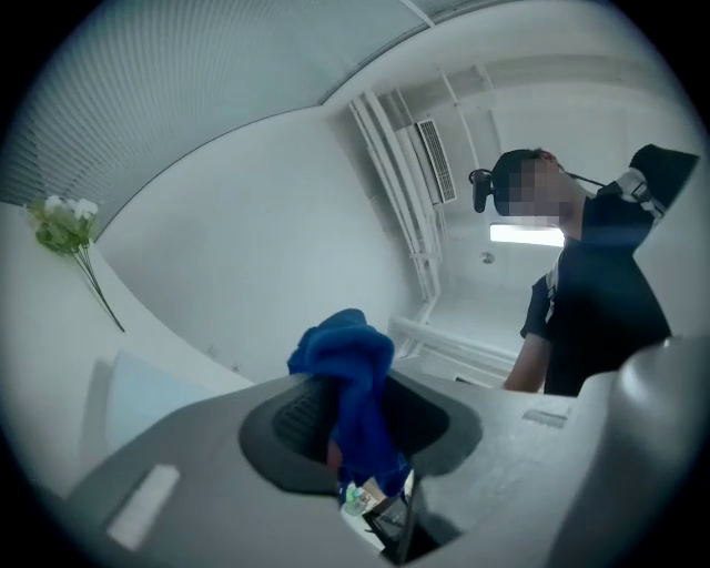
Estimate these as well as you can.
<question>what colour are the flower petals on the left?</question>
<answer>white</answer>
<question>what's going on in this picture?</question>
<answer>a fisheye view looks up past a grey gripper holding a bunched-up cloth, with a person in a headset standing in a white room and a bunch of flowers off to the side.</answer>
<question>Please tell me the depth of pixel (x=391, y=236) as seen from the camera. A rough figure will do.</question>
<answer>about 8 ft</answer>
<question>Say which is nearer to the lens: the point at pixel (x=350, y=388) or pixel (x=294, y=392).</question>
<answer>pixel (x=294, y=392)</answer>
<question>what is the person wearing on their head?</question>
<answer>the person has a dark headset or camera-like device strapped on their head.</answer>
